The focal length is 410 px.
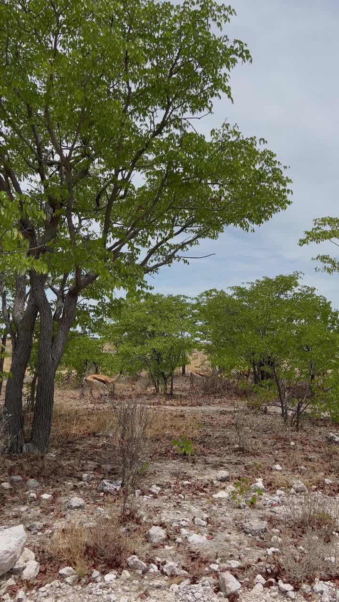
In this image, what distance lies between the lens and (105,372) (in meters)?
23.3

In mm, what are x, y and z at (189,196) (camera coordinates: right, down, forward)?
(489, -2624, 10250)

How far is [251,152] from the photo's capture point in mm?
9617

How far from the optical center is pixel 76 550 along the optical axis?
4770 millimetres

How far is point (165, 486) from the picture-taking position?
7.68m

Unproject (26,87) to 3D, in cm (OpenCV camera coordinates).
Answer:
(-279, -416, 797)

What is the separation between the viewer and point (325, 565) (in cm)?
457

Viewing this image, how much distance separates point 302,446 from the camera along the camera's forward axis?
1117 centimetres

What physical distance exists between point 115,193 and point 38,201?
9.42ft

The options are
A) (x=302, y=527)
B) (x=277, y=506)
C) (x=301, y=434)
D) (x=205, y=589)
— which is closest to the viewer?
(x=205, y=589)

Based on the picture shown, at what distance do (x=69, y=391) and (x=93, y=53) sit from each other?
2170 centimetres

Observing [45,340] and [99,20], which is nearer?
[99,20]

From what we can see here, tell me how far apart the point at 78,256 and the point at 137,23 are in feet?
16.5

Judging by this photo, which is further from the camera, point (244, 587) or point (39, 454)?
point (39, 454)

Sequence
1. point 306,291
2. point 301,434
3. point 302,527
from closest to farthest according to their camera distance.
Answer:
point 302,527 → point 301,434 → point 306,291

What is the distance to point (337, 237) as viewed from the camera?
74.3 ft

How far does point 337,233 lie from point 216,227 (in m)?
13.8

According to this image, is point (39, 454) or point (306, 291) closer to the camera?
point (39, 454)

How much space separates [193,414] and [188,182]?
10.4 meters

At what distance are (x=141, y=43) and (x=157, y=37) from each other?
0.85 meters

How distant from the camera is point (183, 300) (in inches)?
1054

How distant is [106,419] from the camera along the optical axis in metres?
14.5

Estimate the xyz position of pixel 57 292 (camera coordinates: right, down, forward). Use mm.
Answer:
(-3095, -228, 11328)
